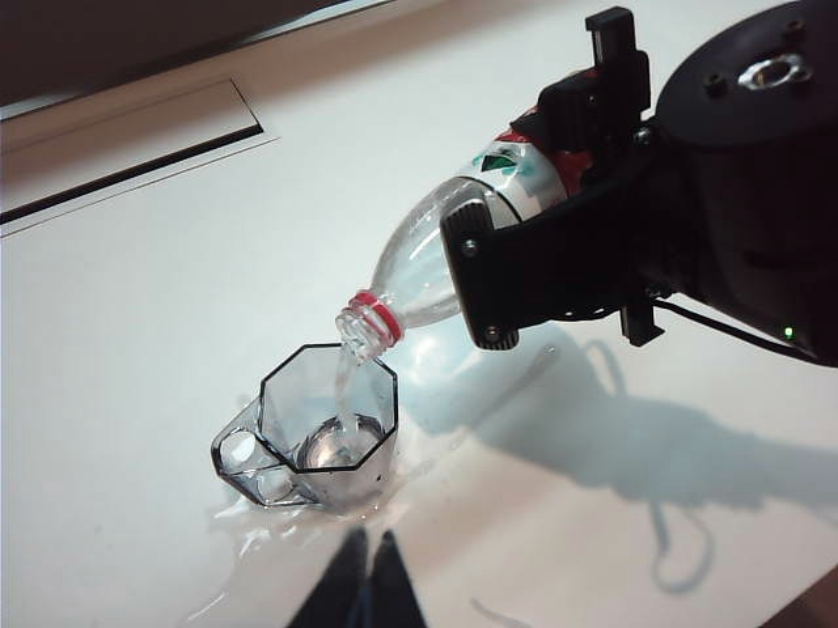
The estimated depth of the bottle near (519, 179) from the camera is 11.0 in.
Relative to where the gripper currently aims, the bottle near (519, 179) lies 1.9 in to the right and 0.0 in up.
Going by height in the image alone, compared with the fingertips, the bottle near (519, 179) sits higher.
